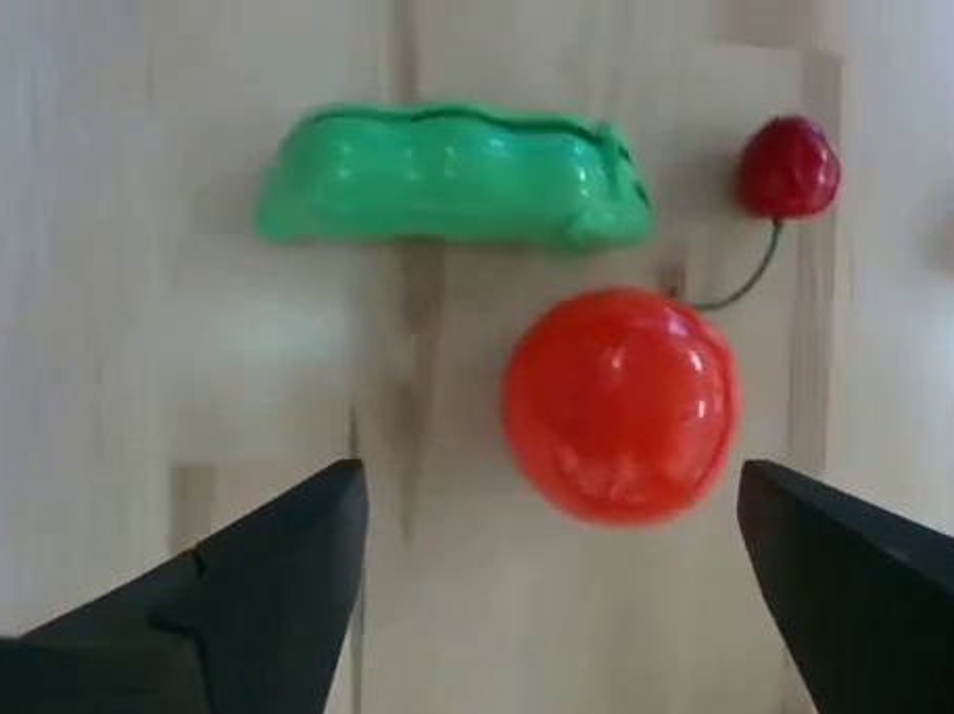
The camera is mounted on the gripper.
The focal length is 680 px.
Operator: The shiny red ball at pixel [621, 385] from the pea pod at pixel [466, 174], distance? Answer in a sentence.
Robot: The straight-line distance between the shiny red ball at pixel [621, 385] and the pea pod at pixel [466, 174] is 5.6 cm.
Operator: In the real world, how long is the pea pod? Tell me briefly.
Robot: Along its longest axis, the pea pod measures 8.1 cm.
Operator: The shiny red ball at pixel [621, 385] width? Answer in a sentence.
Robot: The shiny red ball at pixel [621, 385] is roughly 5.4 cm across.
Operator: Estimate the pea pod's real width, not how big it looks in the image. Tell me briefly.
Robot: The true width of the pea pod is 2.9 cm.
